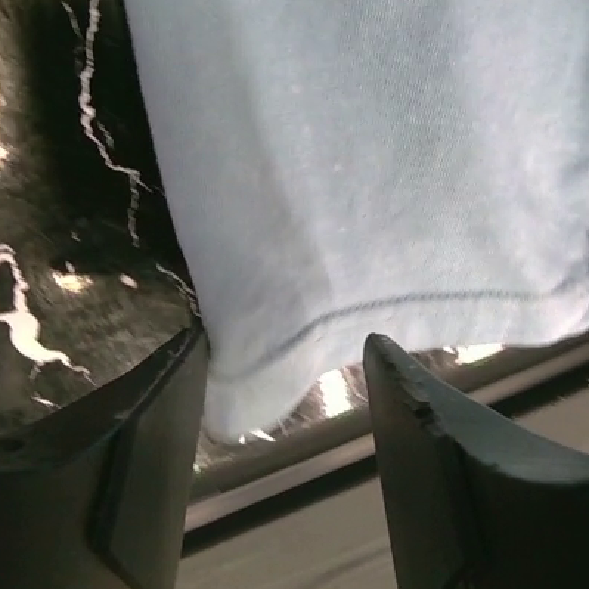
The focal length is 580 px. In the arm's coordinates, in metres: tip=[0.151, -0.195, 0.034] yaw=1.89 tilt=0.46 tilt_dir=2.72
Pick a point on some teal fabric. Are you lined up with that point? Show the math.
Teal fabric: at (443, 129)
Going straight down, the gripper lands at: (271, 318)
Gap right in the image ≈ 0.049 m
Gap up in the image ≈ 0.048 m
Image right, in the arm's axes = (cos(yaw), sin(yaw)) = (cos(1.89), sin(1.89)) = (-0.314, 0.949)
Image up, in the arm's axes = (-sin(yaw), cos(yaw)) = (-0.949, -0.314)
Move = gap right × image right + gap up × image up = 0.049 × (-0.314, 0.949) + 0.048 × (-0.949, -0.314) = (-0.061, 0.031) m
Goal = tip + move = (0.151, -0.195) + (-0.061, 0.031) = (0.090, -0.164) m
Distance to move = √((-0.061)² + 0.031²) = 0.068 m
Lined up (within 0.02 m)? 0.068 ≥ 0.02, so no
